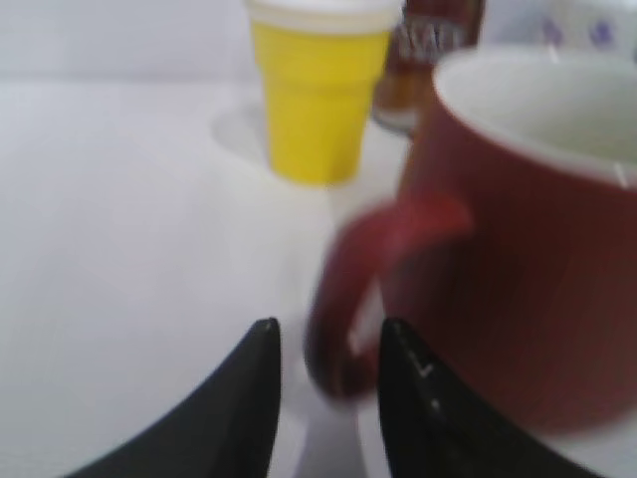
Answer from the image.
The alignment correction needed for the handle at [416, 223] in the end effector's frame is two centimetres right and four centimetres up.
